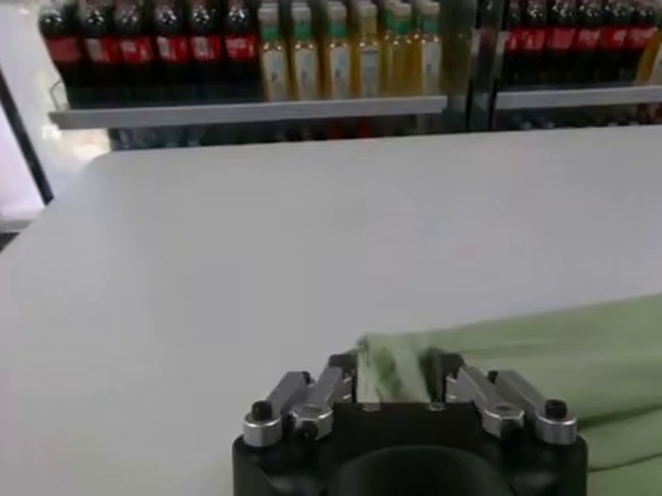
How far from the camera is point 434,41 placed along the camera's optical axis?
3.355 ft

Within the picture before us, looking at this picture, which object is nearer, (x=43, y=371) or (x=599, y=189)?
(x=43, y=371)

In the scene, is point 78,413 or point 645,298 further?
point 645,298

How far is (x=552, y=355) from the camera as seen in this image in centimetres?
27.6

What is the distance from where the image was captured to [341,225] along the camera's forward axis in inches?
16.89

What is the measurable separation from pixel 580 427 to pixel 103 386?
28.3 centimetres

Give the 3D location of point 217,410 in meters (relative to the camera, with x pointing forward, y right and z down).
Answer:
(0.261, -0.065, 0.094)

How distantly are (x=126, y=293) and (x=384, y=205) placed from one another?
0.25 meters

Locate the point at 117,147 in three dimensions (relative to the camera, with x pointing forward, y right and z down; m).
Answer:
(1.260, -0.576, -0.273)

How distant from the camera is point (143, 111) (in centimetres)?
102.3

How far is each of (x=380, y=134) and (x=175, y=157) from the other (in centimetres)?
80.2

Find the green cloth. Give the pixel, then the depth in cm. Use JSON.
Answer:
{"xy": [610, 371], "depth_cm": 25.7}

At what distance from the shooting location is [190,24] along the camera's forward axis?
0.97 m

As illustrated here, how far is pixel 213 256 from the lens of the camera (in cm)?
39.5

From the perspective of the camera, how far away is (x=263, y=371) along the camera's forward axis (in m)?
0.28

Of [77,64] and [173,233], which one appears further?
[77,64]

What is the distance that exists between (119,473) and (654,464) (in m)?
0.28

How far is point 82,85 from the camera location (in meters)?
1.02
